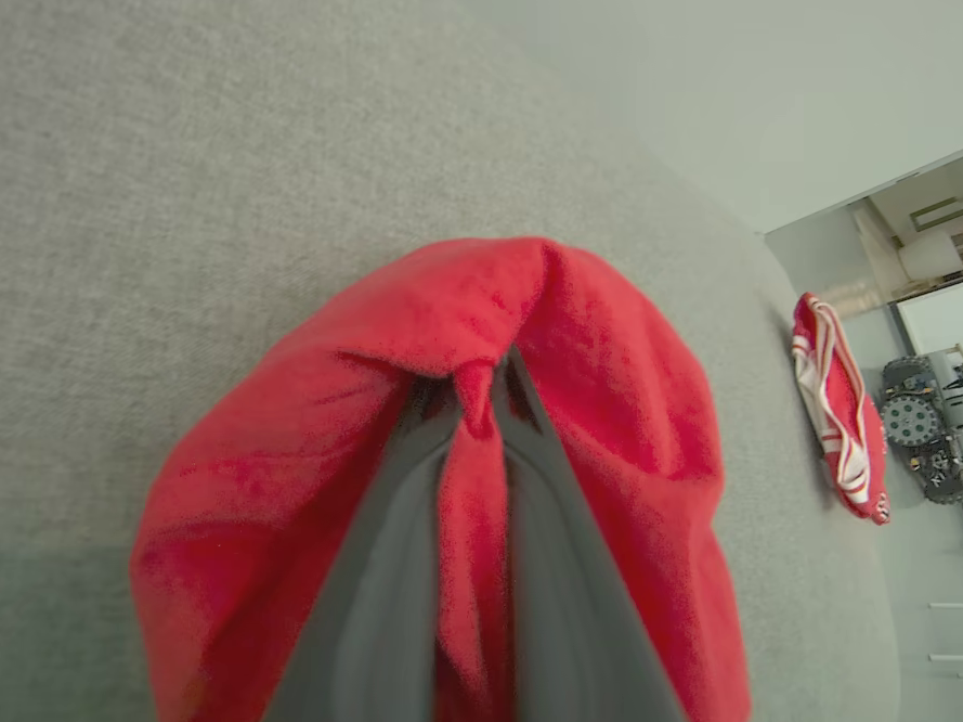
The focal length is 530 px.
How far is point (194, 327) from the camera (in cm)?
12.7
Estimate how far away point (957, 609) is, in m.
2.13
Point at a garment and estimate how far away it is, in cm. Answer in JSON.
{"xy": [840, 404], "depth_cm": 42.0}
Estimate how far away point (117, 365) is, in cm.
11.4
